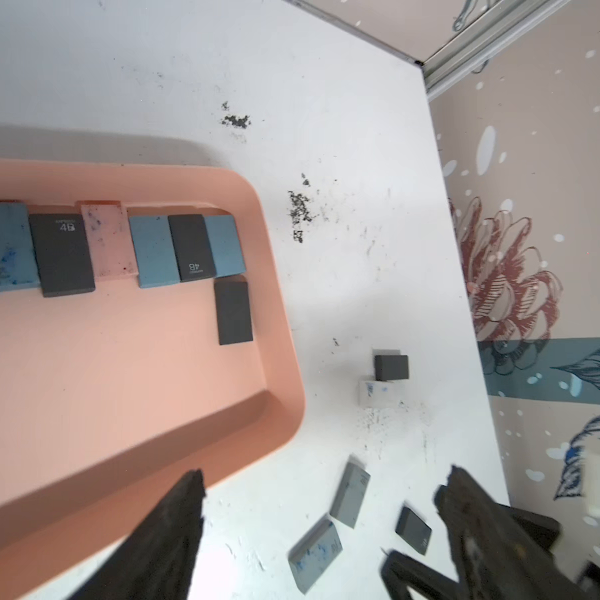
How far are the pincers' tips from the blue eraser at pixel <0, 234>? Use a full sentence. The distance from the fingertips to the blue eraser at pixel <0, 234> is 20.8 cm.
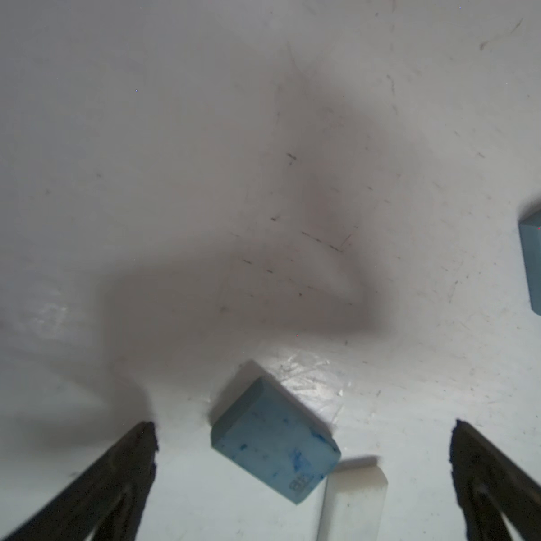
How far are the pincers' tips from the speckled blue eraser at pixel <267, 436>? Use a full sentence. The distance from the fingertips to the speckled blue eraser at pixel <267, 436> is 1.7 cm.
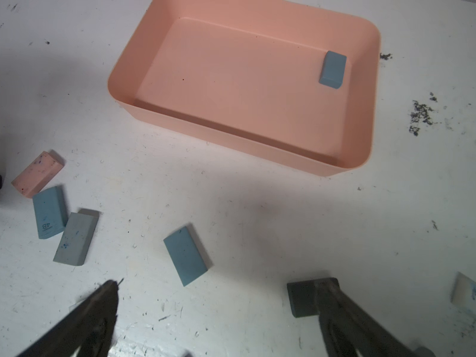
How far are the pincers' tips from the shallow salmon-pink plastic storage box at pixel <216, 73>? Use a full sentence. The distance from the fingertips to the shallow salmon-pink plastic storage box at pixel <216, 73> is 24.1 cm.
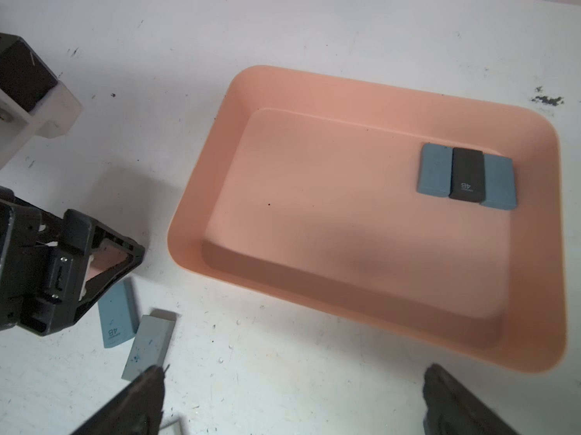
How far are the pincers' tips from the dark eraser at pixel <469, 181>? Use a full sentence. The distance from the fingertips to the dark eraser at pixel <469, 181> is 21.5 cm.
